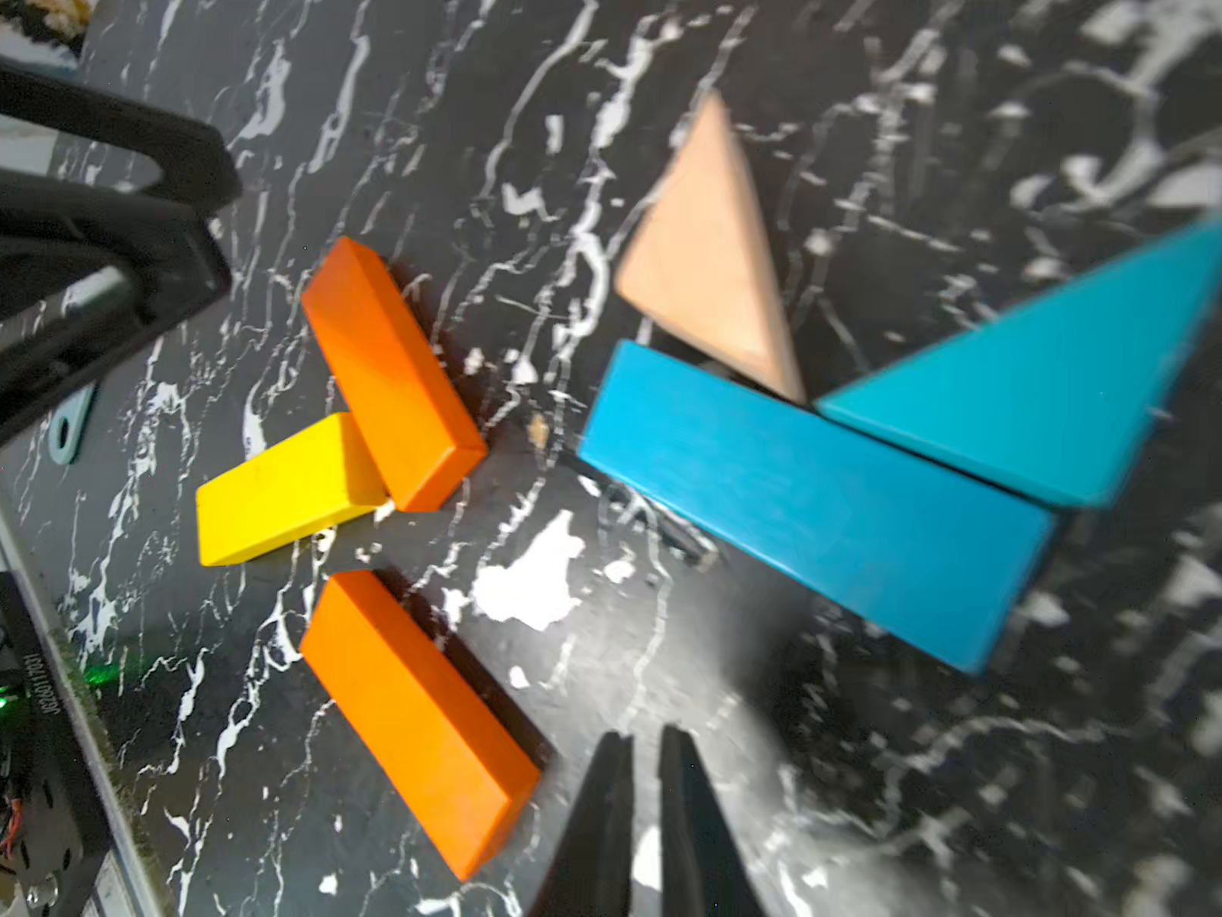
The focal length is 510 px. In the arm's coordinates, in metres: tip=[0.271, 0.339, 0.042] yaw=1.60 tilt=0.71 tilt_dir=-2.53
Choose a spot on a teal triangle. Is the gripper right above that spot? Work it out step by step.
Teal triangle: at (1046, 382)
Spot straight below the gripper: (704, 707)
Gap right in the picture ≈ 0.063 m
Gap up in the picture ≈ 0.059 m
Picture right, in the arm's axes = (cos(yaw), sin(yaw)) = (cos(1.60), sin(1.60)) = (-0.029, 1.000)
Picture up, in the arm's axes = (-sin(yaw), cos(yaw)) = (-1.000, -0.029)
Move = gap right · picture right + gap up · picture up = 0.063 · (-0.029, 1.000) + 0.059 · (-1.000, -0.029) = (-0.061, 0.061) m
New position = tip + move = (0.271, 0.339) + (-0.061, 0.061) = (0.210, 0.400) m
Length of the move = √((-0.061)² + 0.061²) = 0.086 m
Lined up (within 0.02 m)? 0.086 ≥ 0.02, so no
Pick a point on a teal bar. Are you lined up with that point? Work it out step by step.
Teal bar: at (809, 499)
Spot straight below the gripper: (704, 707)
Gap right in the picture ≈ 0.027 m
Gap up in the picture ≈ 0.045 m
Picture right, in the arm's axes = (cos(yaw), sin(yaw)) = (cos(1.60), sin(1.60)) = (-0.029, 1.000)
Picture up, in the arm's axes = (-sin(yaw), cos(yaw)) = (-1.000, -0.029)
Move = gap right · picture right + gap up · picture up = 0.027 · (-0.029, 1.000) + 0.045 · (-1.000, -0.029) = (-0.046, 0.026) m
New position = tip + move = (0.271, 0.339) + (-0.046, 0.026) = (0.225, 0.365) m
Length of the move = √((-0.046)² + 0.026²) = 0.053 m
Lined up (within 0.02 m)? 0.053 ≥ 0.02, so no
